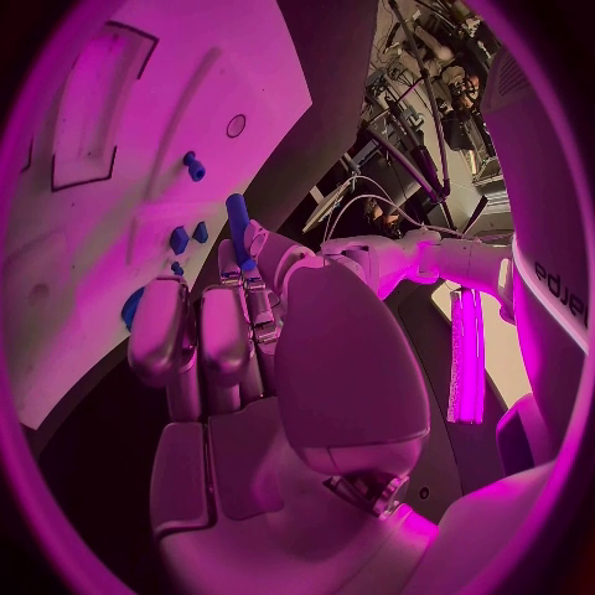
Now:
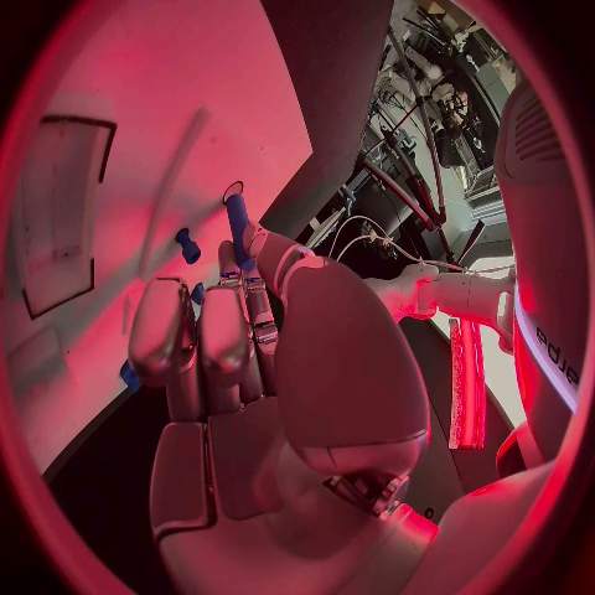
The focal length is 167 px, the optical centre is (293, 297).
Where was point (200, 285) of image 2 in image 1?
[202, 225]
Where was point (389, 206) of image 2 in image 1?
[395, 182]
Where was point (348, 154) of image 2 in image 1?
[349, 115]
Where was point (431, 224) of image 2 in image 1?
[435, 196]
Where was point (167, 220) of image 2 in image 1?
[178, 138]
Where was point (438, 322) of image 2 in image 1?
[439, 303]
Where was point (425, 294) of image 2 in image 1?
[427, 257]
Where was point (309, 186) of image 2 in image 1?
[310, 142]
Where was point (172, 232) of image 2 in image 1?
[181, 155]
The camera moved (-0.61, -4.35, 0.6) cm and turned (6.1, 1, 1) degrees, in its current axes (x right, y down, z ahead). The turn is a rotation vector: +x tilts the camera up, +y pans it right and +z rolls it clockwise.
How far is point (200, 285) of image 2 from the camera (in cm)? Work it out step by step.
In image 1: (202, 225)
Lens distortion: too large to triangulate
Depth ≈ 19.8 cm
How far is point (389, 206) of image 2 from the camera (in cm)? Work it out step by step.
In image 1: (395, 182)
Lens distortion: too large to triangulate
Depth ≈ 121.3 cm
